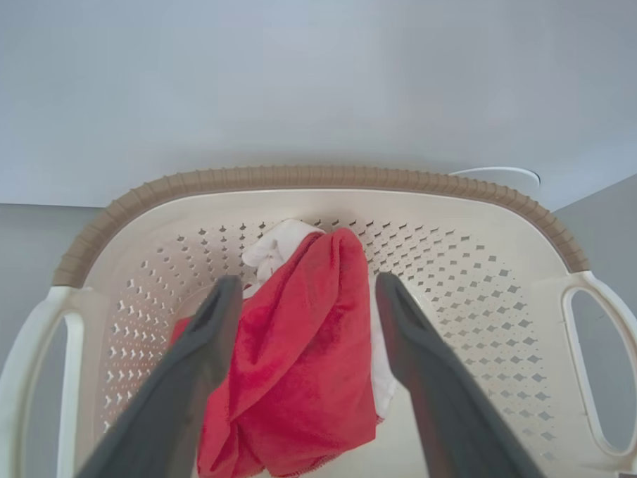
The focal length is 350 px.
depth to the spot at (143, 181): 22 cm
distance from camera to the spot at (278, 177): 19 cm
estimated depth of the spot at (529, 381): 22 cm
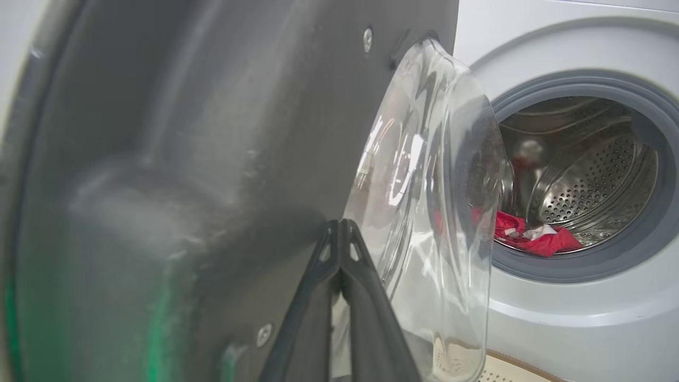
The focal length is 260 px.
depth to the spot at (529, 19): 32 cm
distance from camera to the spot at (497, 288): 48 cm
estimated depth of the spot at (501, 354): 49 cm
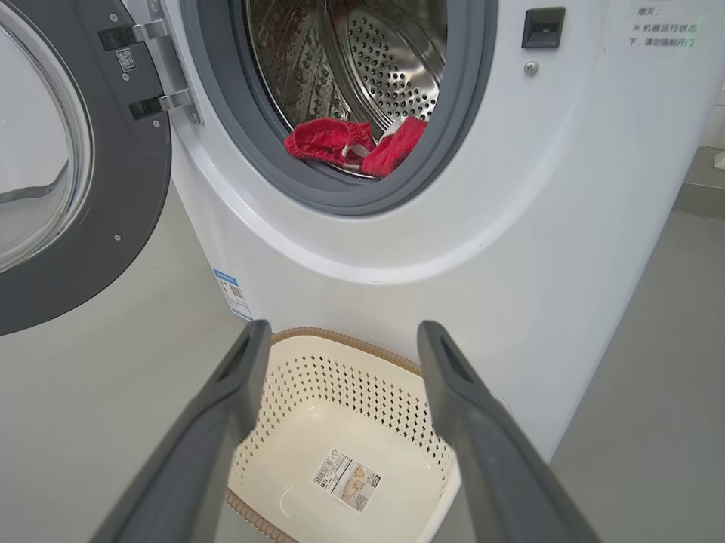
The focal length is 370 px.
depth to the spot at (601, 326): 30 cm
distance from camera to the spot at (388, 487): 46 cm
estimated depth of the spot at (352, 139): 45 cm
